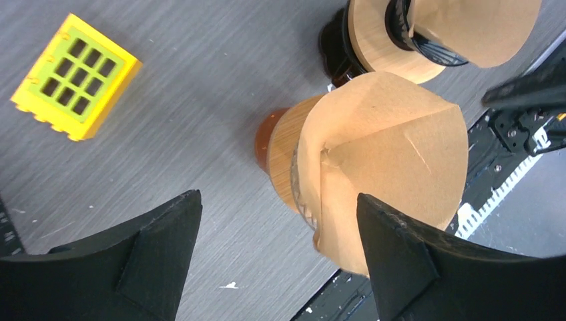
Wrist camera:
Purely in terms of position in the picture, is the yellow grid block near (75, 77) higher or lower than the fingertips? The yellow grid block near (75, 77) is higher in the picture.
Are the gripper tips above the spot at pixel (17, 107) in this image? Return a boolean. False.
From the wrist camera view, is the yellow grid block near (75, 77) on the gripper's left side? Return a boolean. true
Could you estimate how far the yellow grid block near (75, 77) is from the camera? Its depth is about 26.7 centimeters.
